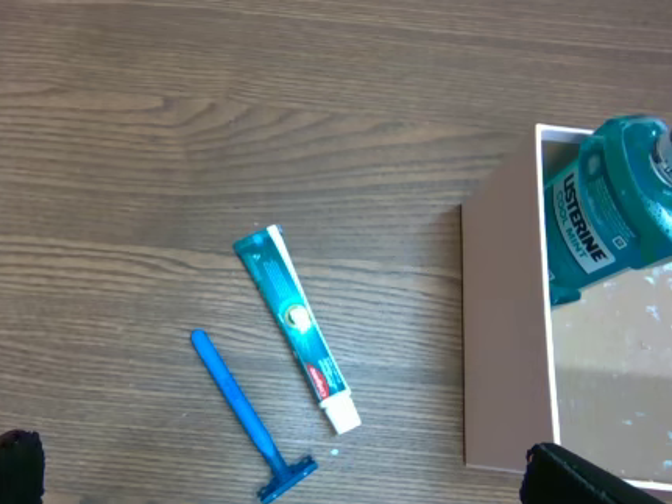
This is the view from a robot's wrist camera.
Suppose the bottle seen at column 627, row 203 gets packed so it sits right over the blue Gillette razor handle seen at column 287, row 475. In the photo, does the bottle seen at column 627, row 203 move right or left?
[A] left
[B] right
[A] left
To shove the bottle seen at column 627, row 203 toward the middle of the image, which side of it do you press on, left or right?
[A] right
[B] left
[A] right
